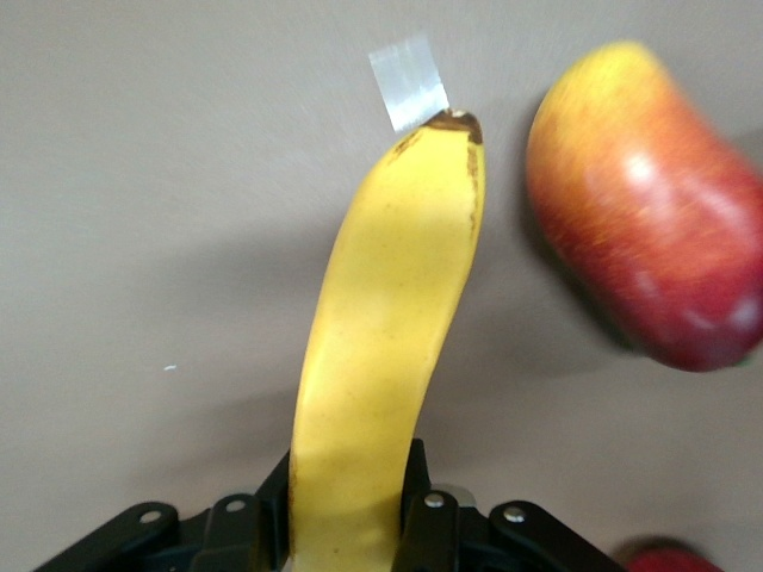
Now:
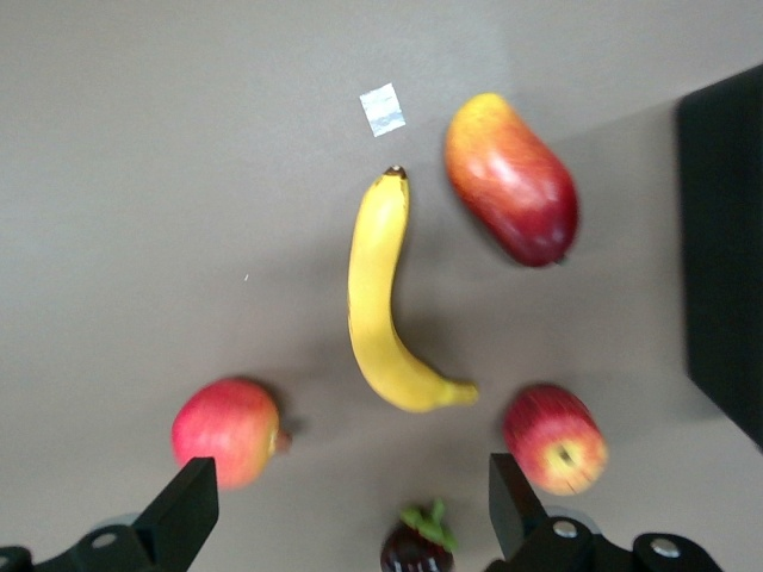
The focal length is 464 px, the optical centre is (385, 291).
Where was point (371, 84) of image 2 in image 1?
[390, 34]
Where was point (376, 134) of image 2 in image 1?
[396, 124]
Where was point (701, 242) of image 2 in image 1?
out of view
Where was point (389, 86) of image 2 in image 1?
[421, 38]
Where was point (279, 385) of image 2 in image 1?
hidden
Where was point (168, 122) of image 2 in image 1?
[26, 96]
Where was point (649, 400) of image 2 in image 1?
out of view
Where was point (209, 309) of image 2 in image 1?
[109, 414]
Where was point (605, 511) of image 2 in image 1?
out of view
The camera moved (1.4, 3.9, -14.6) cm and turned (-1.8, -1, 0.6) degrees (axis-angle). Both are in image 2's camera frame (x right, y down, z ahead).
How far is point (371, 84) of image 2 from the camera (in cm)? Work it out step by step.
In image 1: (390, 34)
Lens distortion: small
Corrected for the turn = (390, 34) rotated by (1.8, 1, -0.6) degrees = (395, 14)
Disparity in y = 14 − 84 = -70 px
Pixels from centre = 14 − 291 = -277 px
Depth = (focal length × move down − pixels from centre × move ahead) ÷ disparity = (464 × 3.9 − (-277) × (-14.6)) ÷ (-70) = (1809.6 − 4044.2) ÷ (-70) = -2234.6 ÷ (-70) = 31.9 cm
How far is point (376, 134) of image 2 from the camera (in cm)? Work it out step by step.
In image 1: (396, 124)
Lens distortion: small
Corrected for the turn = (396, 124) rotated by (1.8, 1, -0.6) degrees = (402, 107)
Disparity in y = 107 − 134 = -27 px
Pixels from centre = 107 − 291 = -184 px
Depth = (focal length × move down − pixels from centre × move ahead) ÷ disparity = (464 × 3.9 − (-184) × (-14.6)) ÷ (-27) = (1809.6 − 2686.4) ÷ (-27) = -876.8 ÷ (-27) = 32.5 cm
